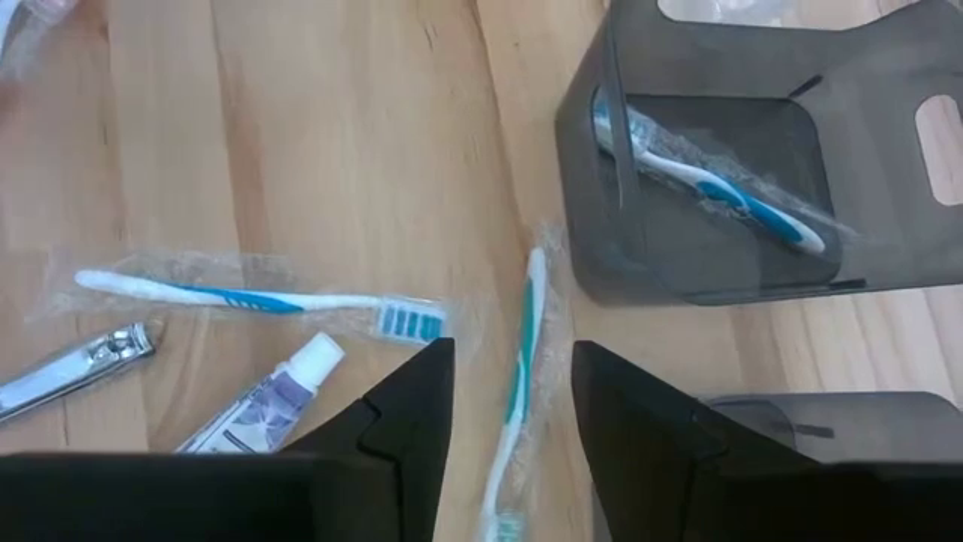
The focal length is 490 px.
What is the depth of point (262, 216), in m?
0.23
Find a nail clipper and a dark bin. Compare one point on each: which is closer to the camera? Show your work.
Nail clipper: at (75, 369), depth ~ 19.7 cm
Dark bin: at (707, 271), depth ~ 27.3 cm
Depths: 19.7 < 27.3
Closer to the camera: nail clipper
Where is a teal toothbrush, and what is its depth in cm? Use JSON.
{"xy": [524, 362], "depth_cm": 24.0}
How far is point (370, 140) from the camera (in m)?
0.25
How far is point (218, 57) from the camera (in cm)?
23.8
